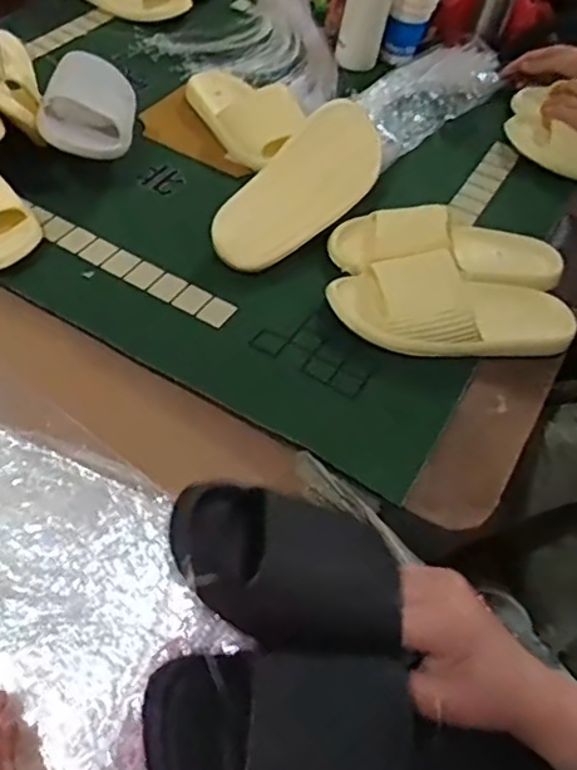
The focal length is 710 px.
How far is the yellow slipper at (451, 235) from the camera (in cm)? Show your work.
Edge pixels: (328, 237), (562, 257)
Real size parallel to the image plane ≈ 26.0 cm
Size in the image = √((562 - 328)² + (257 - 237)²) = 235 px
Distance = focal length · real size / size in the image = 710 · 26.0 / 235 = 78.6 cm
